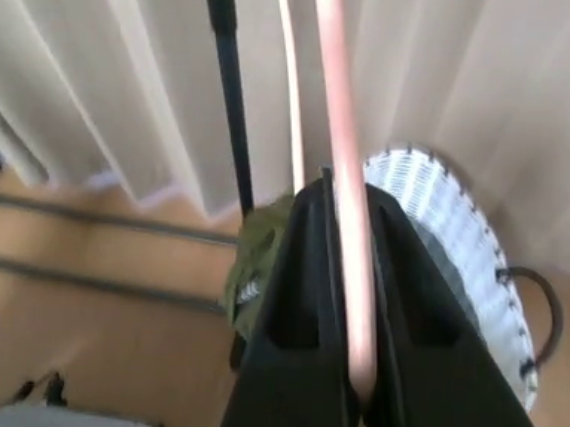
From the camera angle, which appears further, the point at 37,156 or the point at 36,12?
the point at 37,156

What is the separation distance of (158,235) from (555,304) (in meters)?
0.930

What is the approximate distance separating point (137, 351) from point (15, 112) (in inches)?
22.59

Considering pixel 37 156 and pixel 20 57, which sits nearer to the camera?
pixel 20 57

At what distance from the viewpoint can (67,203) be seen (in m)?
1.183

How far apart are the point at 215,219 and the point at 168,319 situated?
0.833ft

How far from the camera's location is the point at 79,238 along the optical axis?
1.150 m

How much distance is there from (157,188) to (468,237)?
74.4cm

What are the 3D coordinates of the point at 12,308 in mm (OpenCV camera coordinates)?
(-593, 209, 1084)

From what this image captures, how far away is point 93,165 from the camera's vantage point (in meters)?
1.172

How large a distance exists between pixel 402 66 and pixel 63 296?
86.2 centimetres

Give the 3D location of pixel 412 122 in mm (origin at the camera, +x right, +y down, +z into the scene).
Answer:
(226, -160, 849)

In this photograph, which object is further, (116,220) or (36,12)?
(116,220)

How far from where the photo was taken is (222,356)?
105.4 cm

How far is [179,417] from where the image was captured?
1.007m

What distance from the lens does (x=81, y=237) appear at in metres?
1.152

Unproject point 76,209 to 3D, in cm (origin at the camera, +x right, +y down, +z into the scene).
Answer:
(-49.2, -1.0, 117.6)

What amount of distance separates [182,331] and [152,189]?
349 mm

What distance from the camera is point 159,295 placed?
1.094 meters

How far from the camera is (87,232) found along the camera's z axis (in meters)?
1.155

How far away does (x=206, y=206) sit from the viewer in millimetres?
1140
